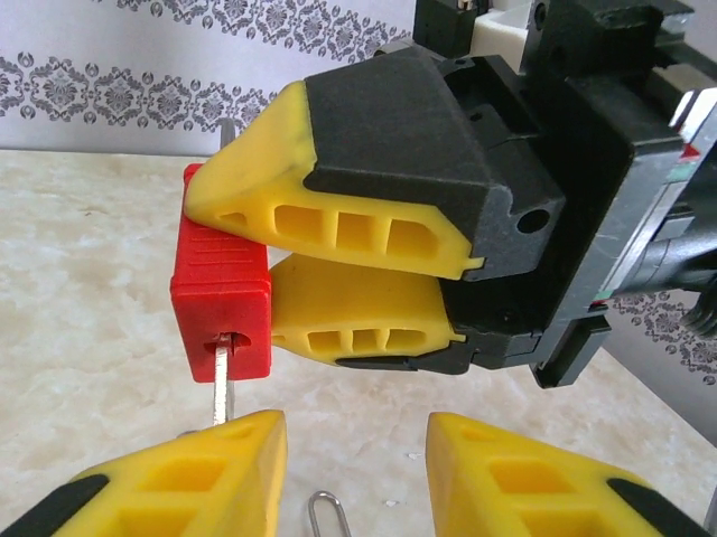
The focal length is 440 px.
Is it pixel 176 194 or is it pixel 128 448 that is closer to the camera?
pixel 128 448

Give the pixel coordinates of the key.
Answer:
(221, 385)

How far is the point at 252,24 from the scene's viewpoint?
1.816 ft

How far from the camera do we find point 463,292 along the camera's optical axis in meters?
0.109

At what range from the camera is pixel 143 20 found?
1.576ft

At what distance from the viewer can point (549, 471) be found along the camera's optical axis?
0.227ft

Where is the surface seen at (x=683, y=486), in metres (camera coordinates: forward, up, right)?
(0.497, -0.244, 0.380)

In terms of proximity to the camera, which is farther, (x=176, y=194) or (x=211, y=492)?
(x=176, y=194)

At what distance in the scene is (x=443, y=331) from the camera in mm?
110

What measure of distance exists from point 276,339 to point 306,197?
0.157 feet

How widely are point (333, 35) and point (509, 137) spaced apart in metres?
0.627

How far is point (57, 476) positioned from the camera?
0.885ft

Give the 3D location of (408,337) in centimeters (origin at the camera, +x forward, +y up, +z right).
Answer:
(11.8, -1.7, 1.5)

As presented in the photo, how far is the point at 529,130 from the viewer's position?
94 millimetres

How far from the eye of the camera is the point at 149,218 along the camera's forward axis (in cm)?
48.3

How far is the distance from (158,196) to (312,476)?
36.5 cm

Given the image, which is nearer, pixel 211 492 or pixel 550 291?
pixel 211 492
